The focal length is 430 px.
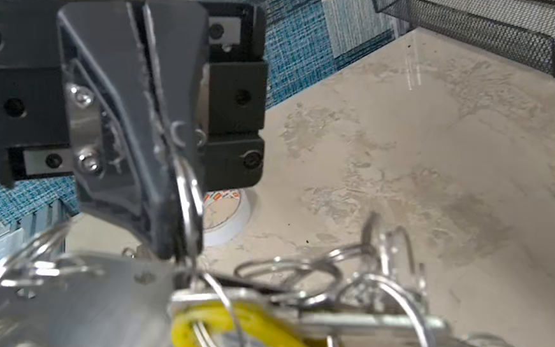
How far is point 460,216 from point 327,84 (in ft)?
1.159

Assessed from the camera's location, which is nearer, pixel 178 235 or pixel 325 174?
pixel 178 235

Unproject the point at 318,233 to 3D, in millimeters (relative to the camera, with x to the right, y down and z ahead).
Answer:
(46, 65, 513)

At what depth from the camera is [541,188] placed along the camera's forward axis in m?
0.470

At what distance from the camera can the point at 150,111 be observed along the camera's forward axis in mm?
100

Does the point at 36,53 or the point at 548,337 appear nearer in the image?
the point at 36,53

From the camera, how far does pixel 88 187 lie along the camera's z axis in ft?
0.455

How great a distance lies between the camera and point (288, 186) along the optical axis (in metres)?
0.589

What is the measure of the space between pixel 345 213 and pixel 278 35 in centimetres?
38.5

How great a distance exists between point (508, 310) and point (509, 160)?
187mm

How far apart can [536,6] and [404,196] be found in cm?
31.2

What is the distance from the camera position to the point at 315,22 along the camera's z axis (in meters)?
0.793

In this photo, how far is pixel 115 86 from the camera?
10.5 cm

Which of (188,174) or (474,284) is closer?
(188,174)

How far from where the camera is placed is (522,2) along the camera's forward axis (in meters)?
0.607

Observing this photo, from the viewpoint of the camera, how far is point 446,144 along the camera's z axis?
1.839ft

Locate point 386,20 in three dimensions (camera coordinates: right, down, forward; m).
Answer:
(0.212, -0.285, 0.855)
